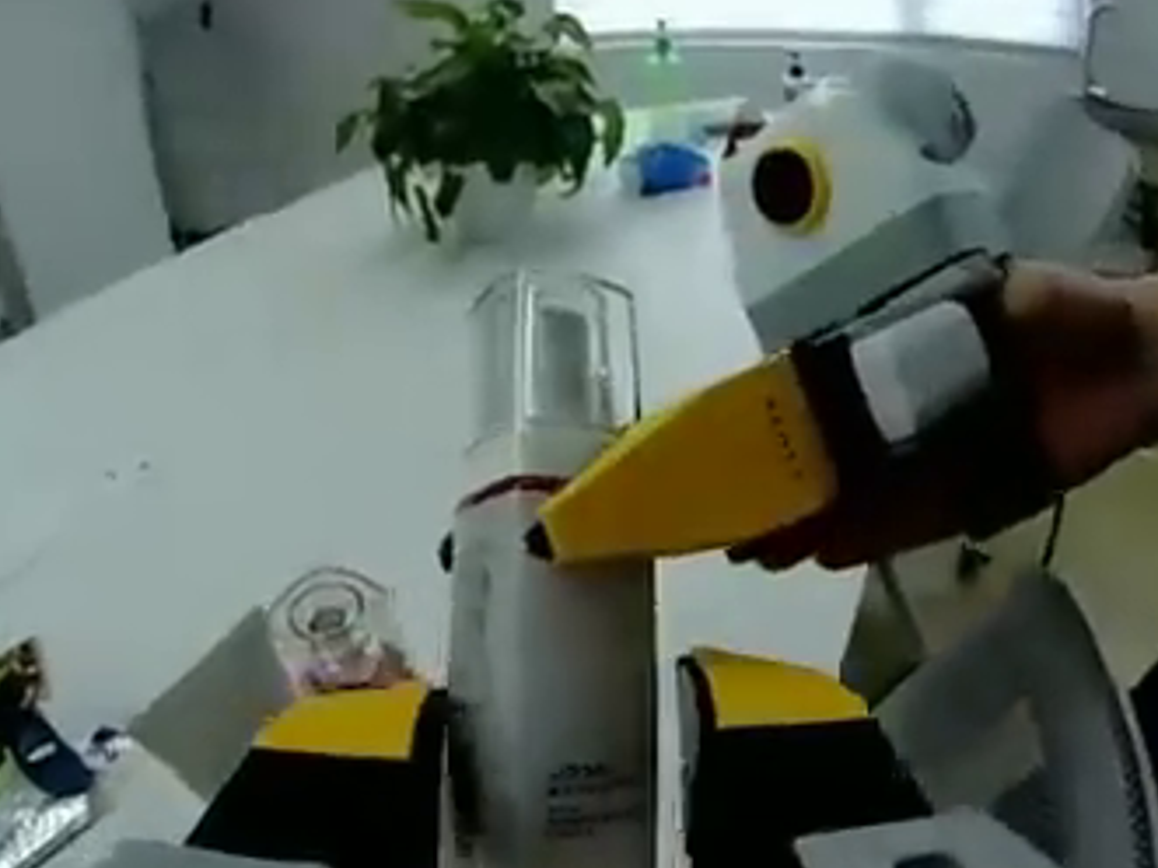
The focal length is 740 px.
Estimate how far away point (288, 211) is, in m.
1.39
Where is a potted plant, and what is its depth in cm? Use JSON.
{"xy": [498, 117], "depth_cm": 92.9}
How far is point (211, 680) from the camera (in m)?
0.19
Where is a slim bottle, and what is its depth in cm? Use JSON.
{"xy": [554, 642], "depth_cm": 10.0}
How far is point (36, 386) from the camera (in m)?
0.82
